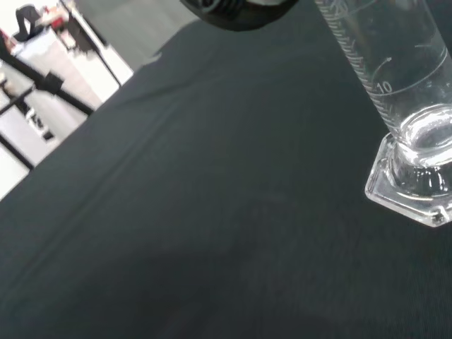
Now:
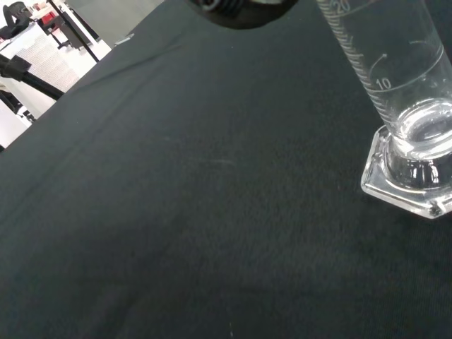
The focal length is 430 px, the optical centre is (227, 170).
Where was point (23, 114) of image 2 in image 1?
[31, 117]
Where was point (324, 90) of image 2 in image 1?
[365, 136]
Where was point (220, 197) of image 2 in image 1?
[273, 231]
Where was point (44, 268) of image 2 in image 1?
[102, 286]
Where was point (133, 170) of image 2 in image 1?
[181, 197]
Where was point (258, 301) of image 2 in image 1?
[322, 332]
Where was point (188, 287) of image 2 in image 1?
[252, 315]
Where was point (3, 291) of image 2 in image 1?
[63, 305]
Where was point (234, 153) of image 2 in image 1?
[281, 190]
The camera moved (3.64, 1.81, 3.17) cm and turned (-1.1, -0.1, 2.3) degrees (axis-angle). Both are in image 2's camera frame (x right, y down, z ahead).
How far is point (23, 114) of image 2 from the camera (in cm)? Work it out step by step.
Same point in image 1: (31, 117)
Lens distortion: small
Without the rotation = (31, 117) rotated by (1.1, 0.1, -2.3) degrees = (29, 117)
Parallax in x = 29 - 23 = 6 px, too small to triangulate
Depth by eye: about 370.1 cm
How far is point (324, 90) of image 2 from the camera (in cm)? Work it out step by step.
Same point in image 1: (365, 136)
Lens distortion: small
Without the rotation = (365, 136) rotated by (1.1, 0.1, -2.3) degrees = (364, 122)
Parallax in x = 364 - 324 = 40 px
Pixels from centre = 364 - 227 = 137 px
Depth = (focal length * move right - pixels from centre * move ahead) / parallax = (430 * 3.64 - 137 * 3.17) / 40 = (1565.2 - 434.29) / 40 = 1130.91 / 40 = 28.3 cm
